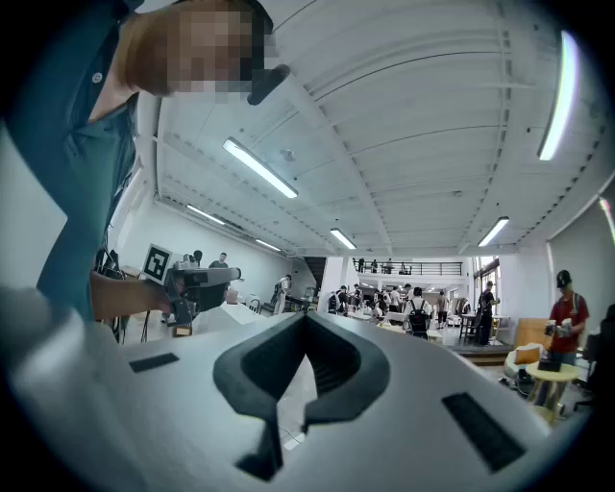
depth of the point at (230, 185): 252 cm.
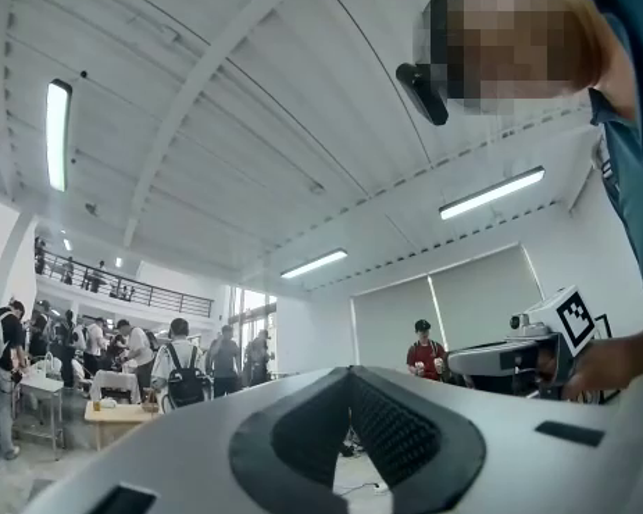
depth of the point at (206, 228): 259 cm.
